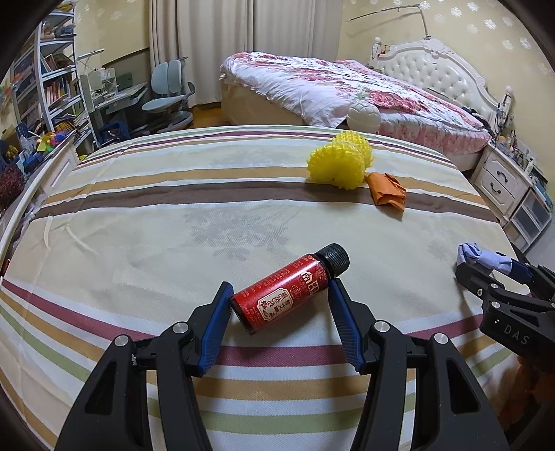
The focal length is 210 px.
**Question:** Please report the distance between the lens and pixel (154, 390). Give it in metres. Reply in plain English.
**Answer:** In camera coordinates, pixel (154, 390) has a depth of 0.080 metres.

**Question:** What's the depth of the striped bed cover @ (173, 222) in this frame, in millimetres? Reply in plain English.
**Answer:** Relative to the camera, the striped bed cover @ (173, 222) sits at a depth of 167 millimetres.

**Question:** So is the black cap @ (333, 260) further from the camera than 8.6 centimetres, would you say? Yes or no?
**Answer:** yes

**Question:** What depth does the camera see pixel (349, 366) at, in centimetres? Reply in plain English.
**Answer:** The range from the camera to pixel (349, 366) is 9.9 centimetres.

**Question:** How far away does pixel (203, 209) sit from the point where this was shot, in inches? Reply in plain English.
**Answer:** The distance between the lens and pixel (203, 209) is 7.0 inches.

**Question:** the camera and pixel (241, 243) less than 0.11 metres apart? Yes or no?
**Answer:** no

